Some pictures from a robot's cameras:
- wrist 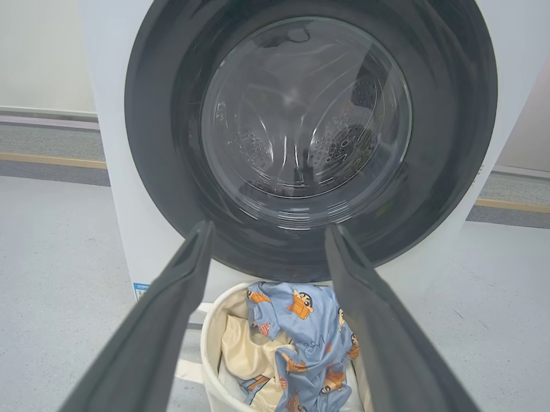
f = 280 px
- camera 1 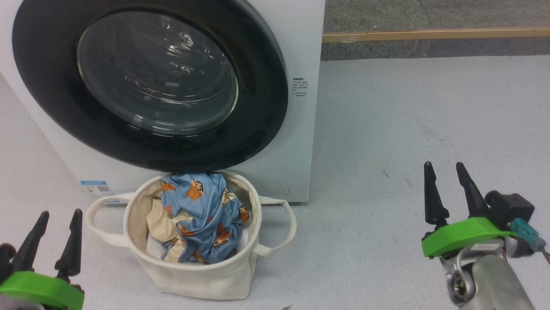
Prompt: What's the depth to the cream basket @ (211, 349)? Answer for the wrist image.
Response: 44.8 centimeters

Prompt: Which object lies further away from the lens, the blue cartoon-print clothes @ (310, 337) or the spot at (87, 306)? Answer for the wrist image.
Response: the spot at (87, 306)

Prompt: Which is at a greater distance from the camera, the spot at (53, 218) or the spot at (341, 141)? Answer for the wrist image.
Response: the spot at (53, 218)

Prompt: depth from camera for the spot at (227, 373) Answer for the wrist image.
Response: 47.2 centimeters

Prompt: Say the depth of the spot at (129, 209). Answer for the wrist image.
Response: 48.9 centimeters

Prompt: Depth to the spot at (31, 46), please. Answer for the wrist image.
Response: 110.1 centimeters

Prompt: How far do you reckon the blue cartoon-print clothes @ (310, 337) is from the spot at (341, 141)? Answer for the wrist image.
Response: 30.8 centimeters

